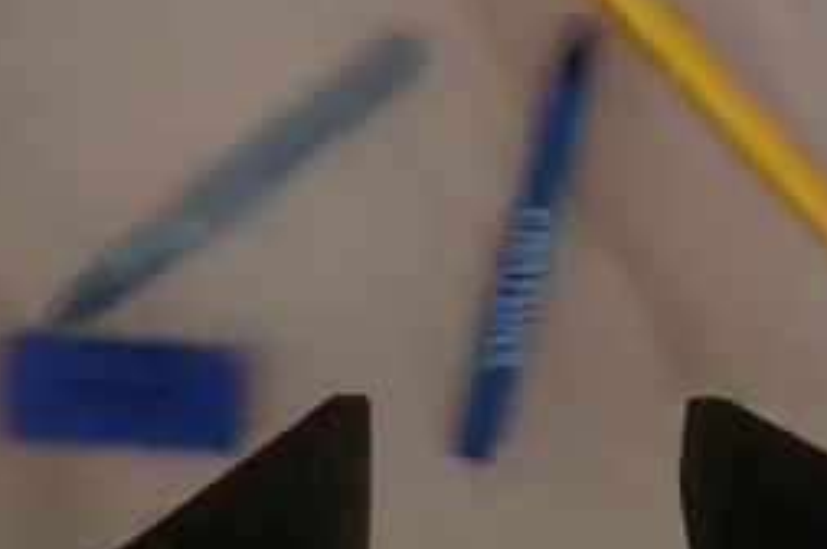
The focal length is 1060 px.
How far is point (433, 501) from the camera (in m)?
0.210
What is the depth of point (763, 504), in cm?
8.5
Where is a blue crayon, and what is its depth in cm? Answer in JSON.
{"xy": [521, 289], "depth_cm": 20.4}
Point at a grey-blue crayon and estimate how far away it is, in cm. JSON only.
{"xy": [230, 184], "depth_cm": 20.6}
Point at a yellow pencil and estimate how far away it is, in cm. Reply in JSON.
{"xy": [658, 34], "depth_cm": 20.4}
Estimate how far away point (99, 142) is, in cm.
21.0
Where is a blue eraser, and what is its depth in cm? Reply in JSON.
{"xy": [122, 393], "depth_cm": 20.5}
